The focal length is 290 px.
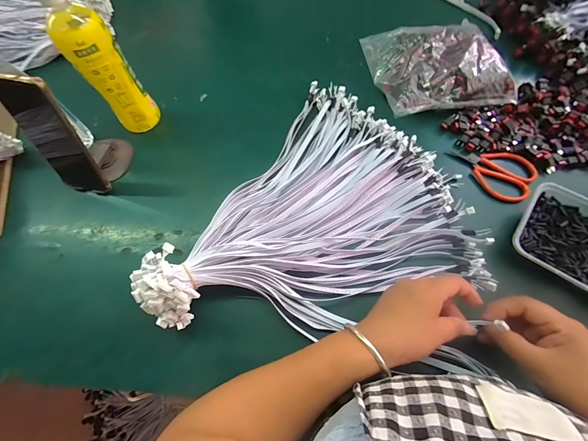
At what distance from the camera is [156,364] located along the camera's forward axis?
340 mm

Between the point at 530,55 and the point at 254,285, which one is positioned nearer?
the point at 254,285

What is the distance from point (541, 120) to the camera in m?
0.40

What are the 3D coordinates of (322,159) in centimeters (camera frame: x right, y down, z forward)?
(4.3, -9.2, 43.1)

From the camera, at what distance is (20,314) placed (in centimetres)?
38.5

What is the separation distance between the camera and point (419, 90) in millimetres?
425

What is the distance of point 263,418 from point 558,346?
26.1 centimetres

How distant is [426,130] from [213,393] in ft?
1.47

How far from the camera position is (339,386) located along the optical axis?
0.26 meters

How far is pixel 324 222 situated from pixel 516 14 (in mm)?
491

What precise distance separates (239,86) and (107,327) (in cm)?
43.6

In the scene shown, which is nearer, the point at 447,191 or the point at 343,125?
the point at 447,191

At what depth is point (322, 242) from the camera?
1.184ft

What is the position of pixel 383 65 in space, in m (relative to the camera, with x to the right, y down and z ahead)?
(0.151, -0.260, 0.481)

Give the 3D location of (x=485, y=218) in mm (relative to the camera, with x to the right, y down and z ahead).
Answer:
(257, -2, 384)

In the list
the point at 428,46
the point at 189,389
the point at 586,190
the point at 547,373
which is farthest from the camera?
the point at 428,46

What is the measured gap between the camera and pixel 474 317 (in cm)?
29.2

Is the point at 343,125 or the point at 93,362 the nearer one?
the point at 93,362

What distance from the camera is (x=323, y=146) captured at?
43.6cm

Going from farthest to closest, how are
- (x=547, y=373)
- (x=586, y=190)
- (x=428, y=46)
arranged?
(x=428, y=46), (x=586, y=190), (x=547, y=373)

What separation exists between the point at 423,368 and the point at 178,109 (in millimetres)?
533

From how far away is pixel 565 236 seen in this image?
1.110 feet

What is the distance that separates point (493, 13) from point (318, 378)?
664mm
